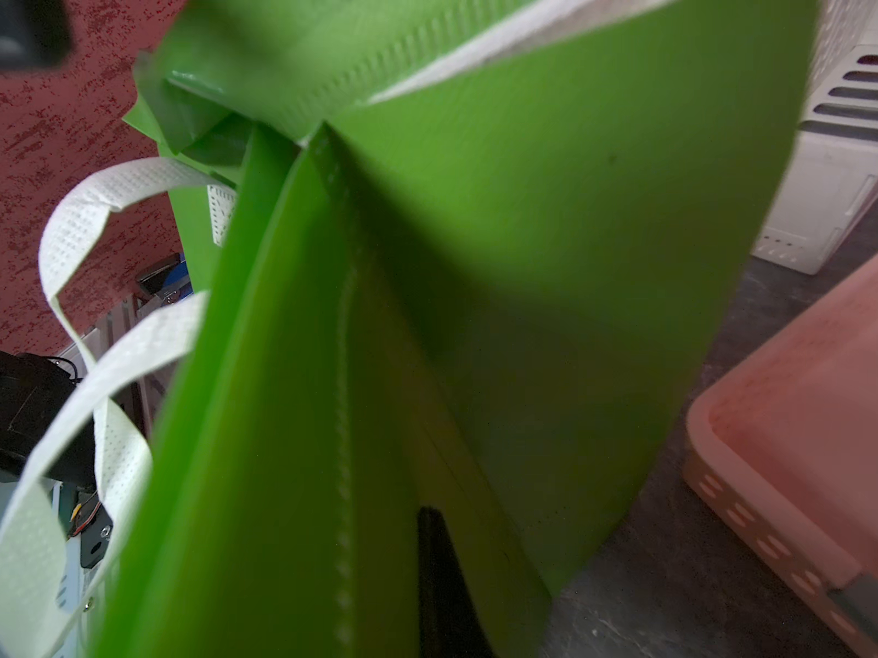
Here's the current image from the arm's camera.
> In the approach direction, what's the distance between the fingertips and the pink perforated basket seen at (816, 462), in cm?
8.8cm.
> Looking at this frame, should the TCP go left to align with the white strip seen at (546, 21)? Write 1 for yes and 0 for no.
0
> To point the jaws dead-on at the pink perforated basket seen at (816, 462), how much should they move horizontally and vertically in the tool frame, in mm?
215mm right; 66mm down.
